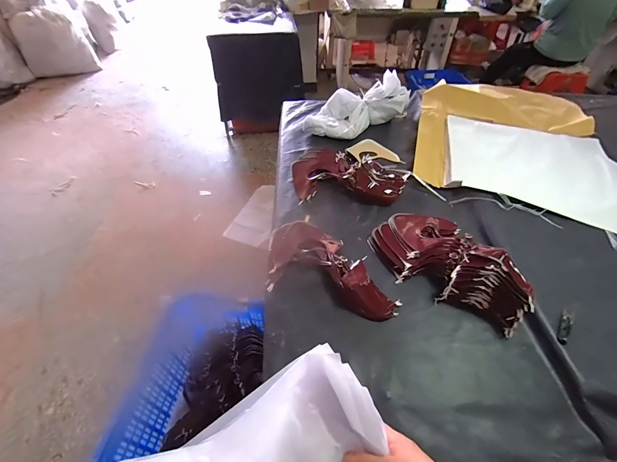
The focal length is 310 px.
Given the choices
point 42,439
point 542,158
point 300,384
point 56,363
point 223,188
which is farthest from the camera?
point 223,188

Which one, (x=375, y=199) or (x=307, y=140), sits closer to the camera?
(x=375, y=199)

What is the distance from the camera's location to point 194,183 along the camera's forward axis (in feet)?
6.571

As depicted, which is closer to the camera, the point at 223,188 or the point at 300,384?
the point at 300,384

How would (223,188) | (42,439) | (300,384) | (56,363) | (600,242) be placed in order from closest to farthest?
(300,384), (600,242), (42,439), (56,363), (223,188)

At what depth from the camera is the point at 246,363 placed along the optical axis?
1.123 meters

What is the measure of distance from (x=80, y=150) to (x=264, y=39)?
1.480 m

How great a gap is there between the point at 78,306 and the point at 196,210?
2.400 ft

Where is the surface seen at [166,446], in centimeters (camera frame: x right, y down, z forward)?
(-45.9, 70.1, 101.4)

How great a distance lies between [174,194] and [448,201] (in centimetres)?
159.2

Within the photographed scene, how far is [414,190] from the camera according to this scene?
3.003ft

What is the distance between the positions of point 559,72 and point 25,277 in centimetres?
332.2

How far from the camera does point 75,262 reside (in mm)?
1574

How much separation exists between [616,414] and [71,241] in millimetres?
2108

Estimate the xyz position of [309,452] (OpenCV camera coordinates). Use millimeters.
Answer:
(2, 297, 419)

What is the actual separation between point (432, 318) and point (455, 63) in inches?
97.07

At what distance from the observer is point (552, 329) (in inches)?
24.25

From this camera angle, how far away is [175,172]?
6.751ft

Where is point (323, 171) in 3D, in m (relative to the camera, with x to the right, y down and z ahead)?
(0.044, -0.182, 0.956)

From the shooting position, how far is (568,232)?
79.4 centimetres

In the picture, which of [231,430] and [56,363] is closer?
[231,430]

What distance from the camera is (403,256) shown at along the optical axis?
72.0 cm

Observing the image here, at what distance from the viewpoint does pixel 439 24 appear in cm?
224.3
